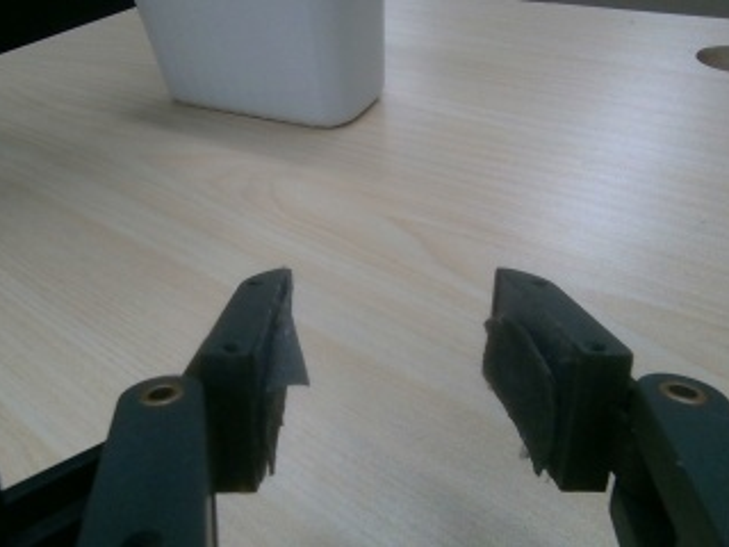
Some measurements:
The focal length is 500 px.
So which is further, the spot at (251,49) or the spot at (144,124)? spot at (144,124)
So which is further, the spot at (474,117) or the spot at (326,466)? spot at (474,117)
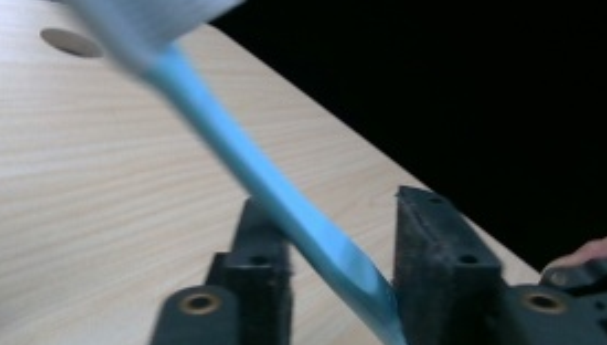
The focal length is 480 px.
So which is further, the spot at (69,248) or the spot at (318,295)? spot at (318,295)
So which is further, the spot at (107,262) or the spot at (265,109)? spot at (265,109)
